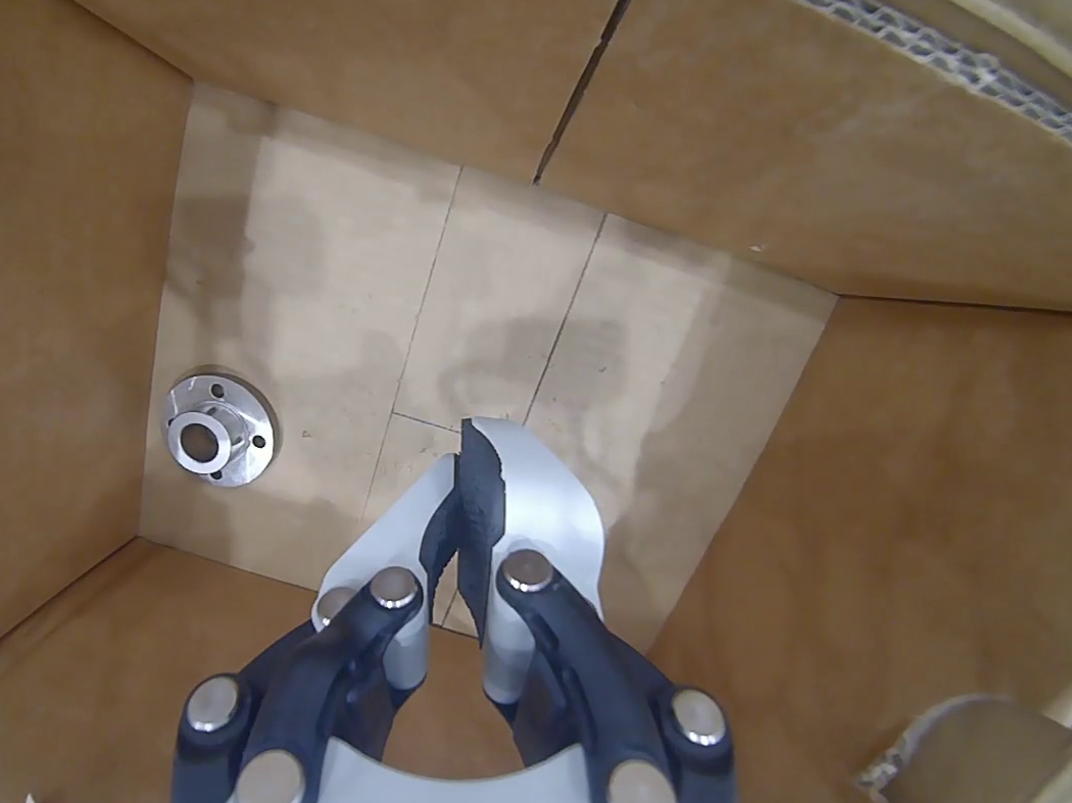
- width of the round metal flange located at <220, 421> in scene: 4.8 centimetres
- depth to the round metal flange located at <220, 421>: 22.5 centimetres
